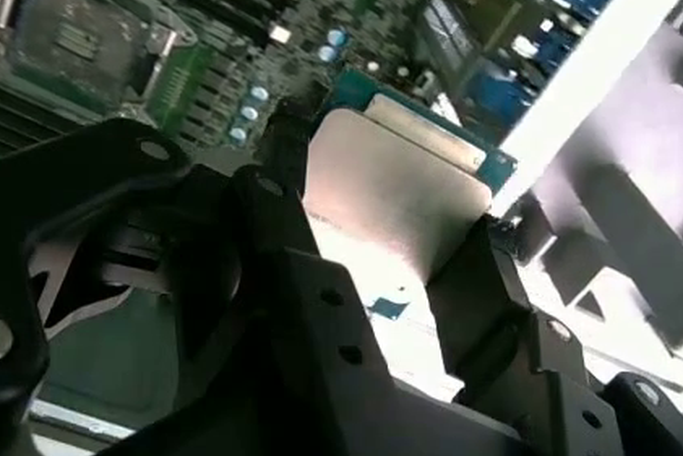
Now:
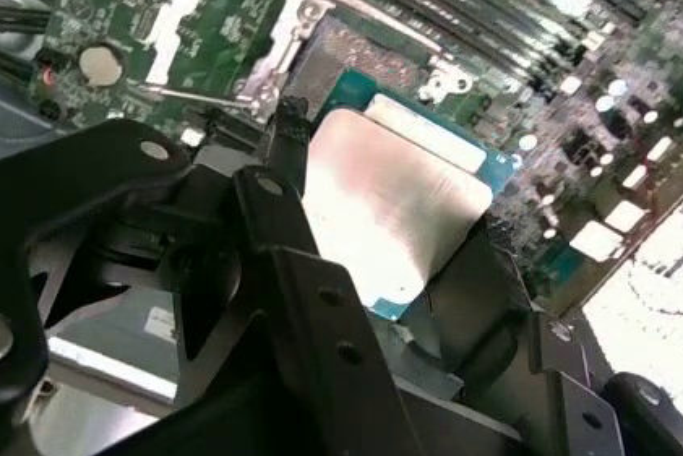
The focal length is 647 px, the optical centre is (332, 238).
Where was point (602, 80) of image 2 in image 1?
[323, 30]
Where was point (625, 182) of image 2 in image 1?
hidden
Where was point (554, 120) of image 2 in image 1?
[285, 72]
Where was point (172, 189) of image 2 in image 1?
on the gripper
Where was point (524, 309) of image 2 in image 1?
on the gripper
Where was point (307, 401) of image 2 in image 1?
on the gripper
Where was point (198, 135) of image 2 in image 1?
out of view
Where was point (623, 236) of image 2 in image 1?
hidden
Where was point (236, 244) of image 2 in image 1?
on the gripper
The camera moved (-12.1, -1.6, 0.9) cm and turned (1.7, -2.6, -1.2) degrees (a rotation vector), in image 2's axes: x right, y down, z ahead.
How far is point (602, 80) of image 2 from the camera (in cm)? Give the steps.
Same point in image 1: (323, 30)
Lens distortion: small
With the camera's turn undone = (323, 30) rotated by (-1.7, 2.6, 1.2) degrees = (356, 51)
Parallax in x = 356 - 602 = -246 px
Pixels from centre = 356 - 332 = 24 px
Depth = (focal length * move right - pixels from centre * move ahead) / parallax = (647 * (-12.1) - 24 * 0.9) / (-246) = (-7828.7 - 21.6) / (-246) = -7850.3 / (-246) = 31.9 cm
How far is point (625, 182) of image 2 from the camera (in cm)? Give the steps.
Same point in image 1: hidden, so can't triangulate
Depth by eye ≈ 33.3 cm
